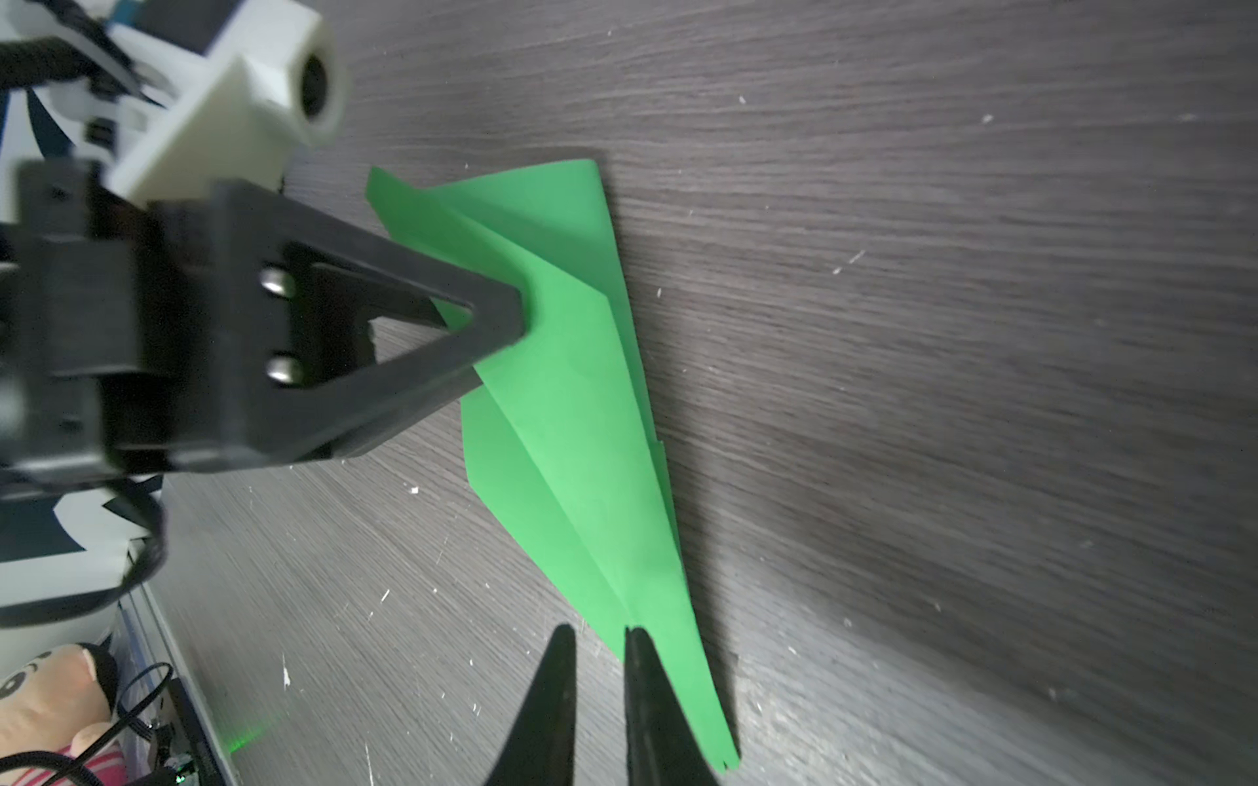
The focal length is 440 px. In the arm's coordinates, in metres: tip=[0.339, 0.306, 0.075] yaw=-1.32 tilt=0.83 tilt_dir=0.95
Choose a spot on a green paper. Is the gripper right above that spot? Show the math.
Green paper: pixel (561, 446)
Where the gripper would land: (693, 589)
Gap right in the image: about -0.034 m
Gap up in the image: about 0.042 m
Image right, in the arm's axes = (cos(yaw), sin(yaw)) = (cos(-1.32), sin(-1.32)) = (0.248, -0.969)
Image up, in the arm's axes = (-sin(yaw), cos(yaw)) = (0.969, 0.248)
Move = gap right * image right + gap up * image up = -0.034 * (0.248, -0.969) + 0.042 * (0.969, 0.248) = (0.032, 0.043) m
Goal = tip + move = (0.339, 0.306) + (0.032, 0.043) = (0.371, 0.349) m
Length of the move = sqrt(0.032^2 + 0.043^2) = 0.054 m
Lined up (within 0.02 m)? 0.054 >= 0.02, so no
